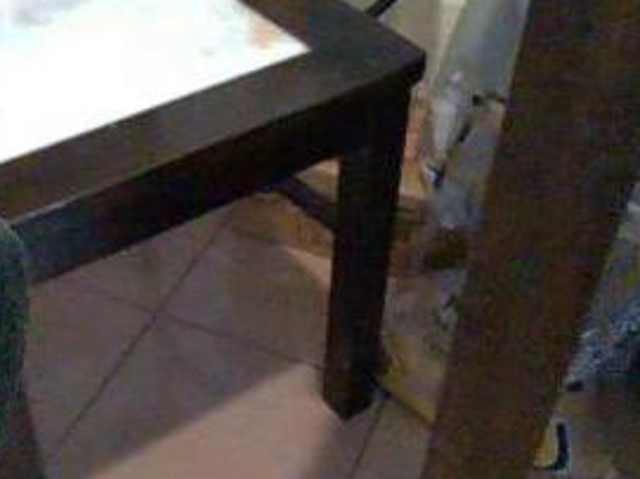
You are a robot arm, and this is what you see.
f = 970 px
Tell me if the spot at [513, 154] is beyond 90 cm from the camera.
no

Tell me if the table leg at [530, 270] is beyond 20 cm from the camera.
yes

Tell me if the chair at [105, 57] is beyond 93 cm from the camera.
no

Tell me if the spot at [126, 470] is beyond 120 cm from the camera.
no

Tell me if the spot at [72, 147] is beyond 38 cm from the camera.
yes

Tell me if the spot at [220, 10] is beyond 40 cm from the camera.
yes

